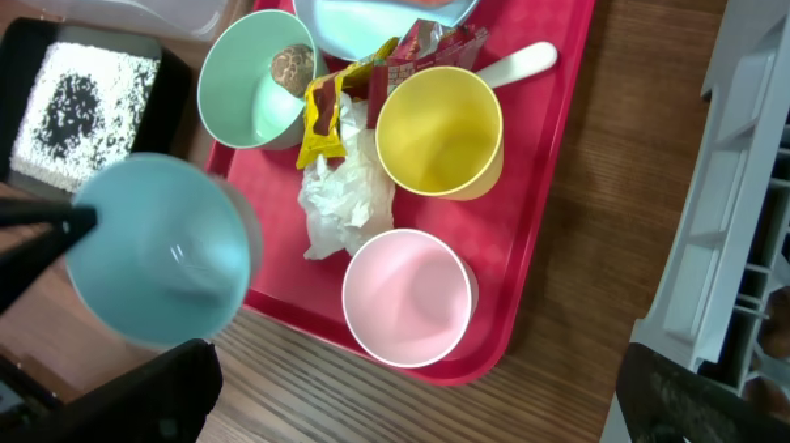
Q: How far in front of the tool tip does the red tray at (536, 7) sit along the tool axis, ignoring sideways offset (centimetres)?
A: 28.6 cm
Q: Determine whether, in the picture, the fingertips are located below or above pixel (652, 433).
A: above
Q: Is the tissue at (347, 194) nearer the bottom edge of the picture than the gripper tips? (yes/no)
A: no
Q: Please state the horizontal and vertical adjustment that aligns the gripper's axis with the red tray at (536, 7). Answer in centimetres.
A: 9.2 cm right, 7.6 cm up
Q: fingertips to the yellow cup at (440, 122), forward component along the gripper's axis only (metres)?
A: 0.220 m
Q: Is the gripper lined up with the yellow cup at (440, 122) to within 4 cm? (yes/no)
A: yes
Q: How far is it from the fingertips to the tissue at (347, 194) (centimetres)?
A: 20.7 cm
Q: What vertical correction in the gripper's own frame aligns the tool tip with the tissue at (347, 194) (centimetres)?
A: 4.2 cm down
